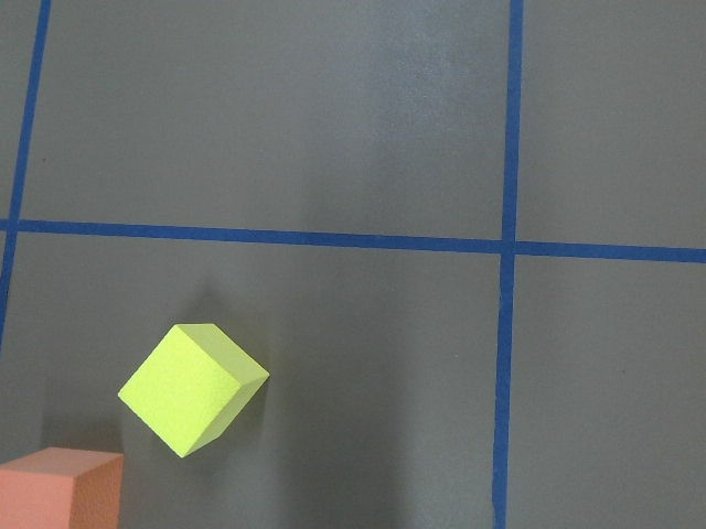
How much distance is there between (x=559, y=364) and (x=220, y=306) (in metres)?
0.26

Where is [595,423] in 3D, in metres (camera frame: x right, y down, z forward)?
(0.169, 0.113, 0.354)

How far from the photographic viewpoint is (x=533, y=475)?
35.5 centimetres

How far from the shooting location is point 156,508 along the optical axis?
38.3 centimetres

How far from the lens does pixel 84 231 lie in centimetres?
41.5

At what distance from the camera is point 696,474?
343 mm

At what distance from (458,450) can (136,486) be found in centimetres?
24.4

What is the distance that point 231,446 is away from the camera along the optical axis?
38.2 cm

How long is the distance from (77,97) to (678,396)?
518mm

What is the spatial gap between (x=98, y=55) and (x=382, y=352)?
0.34 metres

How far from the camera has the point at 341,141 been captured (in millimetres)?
397

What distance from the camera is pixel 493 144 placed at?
1.255ft

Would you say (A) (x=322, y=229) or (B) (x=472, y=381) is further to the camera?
(A) (x=322, y=229)

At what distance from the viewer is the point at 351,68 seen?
402 millimetres

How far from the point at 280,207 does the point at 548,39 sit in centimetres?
24.2

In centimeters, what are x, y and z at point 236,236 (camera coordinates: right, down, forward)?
(-9.1, -2.0, 39.8)

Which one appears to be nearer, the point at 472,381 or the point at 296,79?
the point at 472,381

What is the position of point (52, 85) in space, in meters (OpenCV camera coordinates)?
(-0.256, -0.151, 0.432)

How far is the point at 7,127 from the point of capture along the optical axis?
0.43 metres

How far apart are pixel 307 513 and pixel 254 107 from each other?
313 millimetres

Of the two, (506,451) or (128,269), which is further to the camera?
(128,269)
